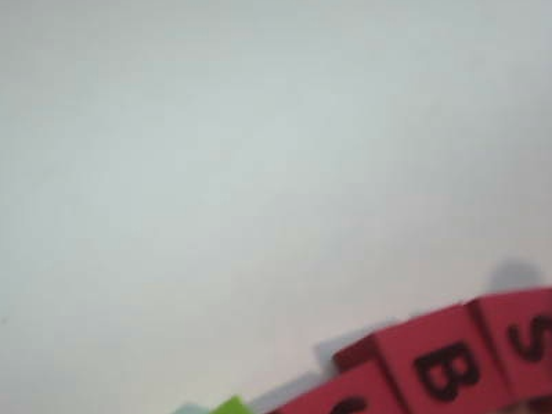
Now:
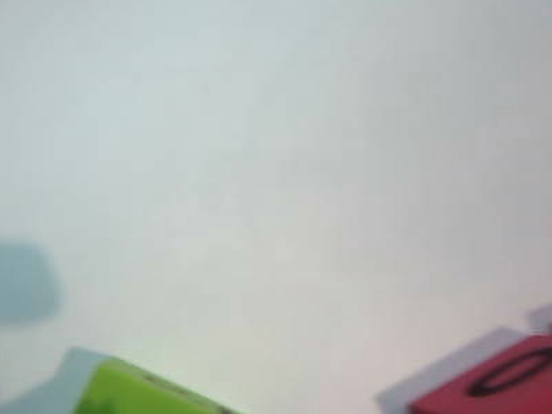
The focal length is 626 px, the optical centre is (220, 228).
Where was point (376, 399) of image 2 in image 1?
[313, 347]
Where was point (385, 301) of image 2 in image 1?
[325, 289]
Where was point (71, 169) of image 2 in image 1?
[142, 176]
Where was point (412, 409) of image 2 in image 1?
[337, 355]
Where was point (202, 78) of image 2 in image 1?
[229, 141]
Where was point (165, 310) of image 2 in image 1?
[188, 269]
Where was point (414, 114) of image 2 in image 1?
[353, 185]
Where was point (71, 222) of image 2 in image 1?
[138, 206]
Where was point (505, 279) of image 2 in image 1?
[401, 290]
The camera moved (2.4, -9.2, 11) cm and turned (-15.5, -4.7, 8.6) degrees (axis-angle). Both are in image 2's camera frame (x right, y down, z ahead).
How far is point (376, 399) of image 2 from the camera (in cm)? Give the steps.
Match in image 1: (313, 347)
Lens distortion: small
Without the rotation = (313, 347) rotated by (15.5, 4.7, -8.6) degrees = (369, 158)
Shift in y = 158 − 399 = -241 px
Pixels from centre = 158 − 228 = -70 px
Depth = (focal length × move down − pixels from centre × move ahead) / shift = (626 × (-9.2) − (-70) × 11) / (-241) = (-5759.2 − (-770)) / (-241) = -4989.2 / (-241) = 20.7 cm
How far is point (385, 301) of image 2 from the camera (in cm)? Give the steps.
Match in image 1: (325, 289)
Lens distortion: small
Without the rotation = (325, 289) rotated by (15.5, 4.7, -8.6) degrees = (376, 97)
Shift in y = 97 − 301 = -204 px
Pixels from centre = 97 − 228 = -131 px
Depth = (focal length × move down − pixels from centre × move ahead) / shift = (626 × (-9.2) − (-131) × 11) / (-204) = (-5759.2 − (-1441)) / (-204) = -4318.2 / (-204) = 21.2 cm
